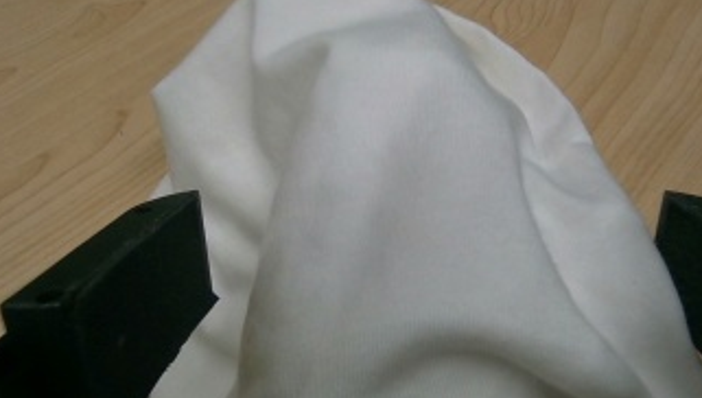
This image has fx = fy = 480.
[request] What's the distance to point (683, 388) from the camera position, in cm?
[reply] That's 7.2 cm.
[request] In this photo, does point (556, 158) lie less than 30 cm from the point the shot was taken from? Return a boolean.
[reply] true
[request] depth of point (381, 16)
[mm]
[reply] About 132 mm from the camera.
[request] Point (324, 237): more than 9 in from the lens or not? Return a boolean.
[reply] false
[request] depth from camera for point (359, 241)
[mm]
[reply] I'd say 93 mm.
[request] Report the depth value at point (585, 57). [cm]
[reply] Roughly 22.1 cm from the viewpoint.
